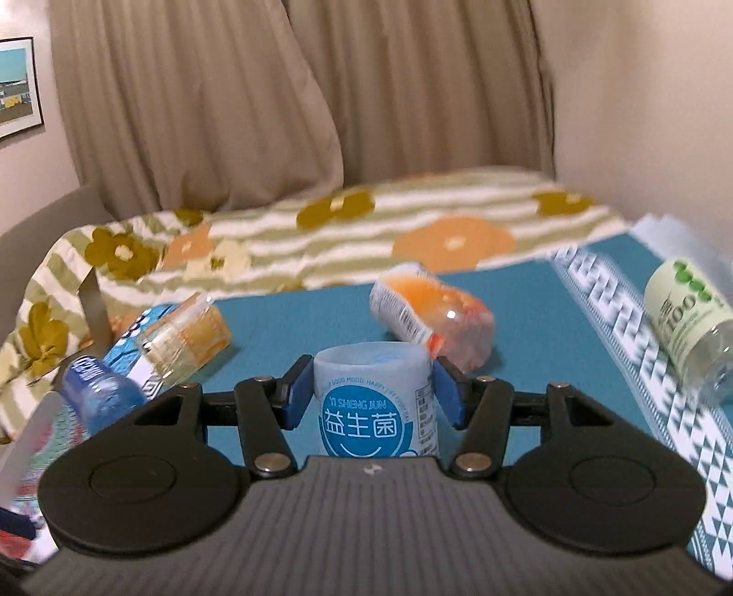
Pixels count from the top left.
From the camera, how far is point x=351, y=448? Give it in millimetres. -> 112 millimetres from the camera.
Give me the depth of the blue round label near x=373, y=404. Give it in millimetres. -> I'd estimate 111 millimetres.
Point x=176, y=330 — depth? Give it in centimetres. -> Point x=176, y=330 sits about 22.7 centimetres away.
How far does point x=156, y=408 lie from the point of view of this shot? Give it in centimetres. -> 7.4 centimetres or so.
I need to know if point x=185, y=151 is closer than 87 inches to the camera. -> Yes.
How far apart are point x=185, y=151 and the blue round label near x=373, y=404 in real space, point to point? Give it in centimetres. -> Roughly 147.4 centimetres in a straight line.
